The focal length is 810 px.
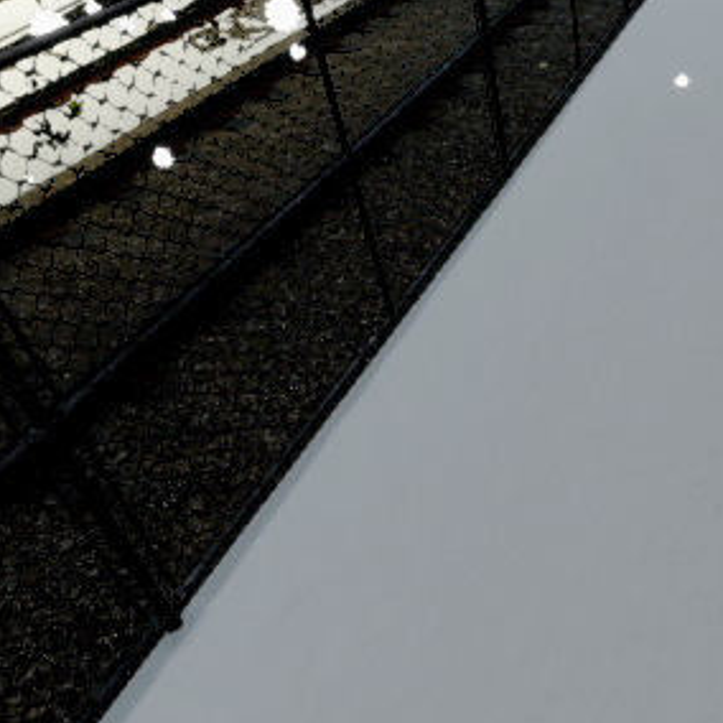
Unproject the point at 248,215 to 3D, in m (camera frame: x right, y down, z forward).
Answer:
(-0.78, -1.09, 6.35)

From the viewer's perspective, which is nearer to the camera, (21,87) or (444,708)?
(444,708)

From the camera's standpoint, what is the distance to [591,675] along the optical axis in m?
3.01

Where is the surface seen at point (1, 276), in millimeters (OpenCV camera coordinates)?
(-2448, -601, 6385)

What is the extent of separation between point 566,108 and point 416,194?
6.75 ft

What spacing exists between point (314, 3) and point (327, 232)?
7.62m

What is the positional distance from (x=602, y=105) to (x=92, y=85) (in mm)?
6010

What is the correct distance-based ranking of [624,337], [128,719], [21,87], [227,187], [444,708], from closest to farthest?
[444,708], [128,719], [624,337], [227,187], [21,87]

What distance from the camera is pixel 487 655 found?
120 inches

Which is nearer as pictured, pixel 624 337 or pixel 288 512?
pixel 288 512

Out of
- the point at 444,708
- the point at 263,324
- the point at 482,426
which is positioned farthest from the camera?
the point at 263,324

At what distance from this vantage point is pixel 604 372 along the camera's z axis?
13.7ft

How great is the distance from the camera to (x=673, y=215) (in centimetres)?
532

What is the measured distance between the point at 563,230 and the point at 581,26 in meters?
4.46

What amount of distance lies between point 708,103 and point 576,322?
351 centimetres

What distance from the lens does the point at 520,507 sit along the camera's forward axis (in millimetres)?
3537

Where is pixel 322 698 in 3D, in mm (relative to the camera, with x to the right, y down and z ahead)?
(-118, 1220, 3032)

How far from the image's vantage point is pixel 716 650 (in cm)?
305

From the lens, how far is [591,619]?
3.16m

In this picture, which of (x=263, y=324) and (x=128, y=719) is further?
(x=263, y=324)

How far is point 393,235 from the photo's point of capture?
566 centimetres

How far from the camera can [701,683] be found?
2.96m

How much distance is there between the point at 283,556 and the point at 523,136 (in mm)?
4399
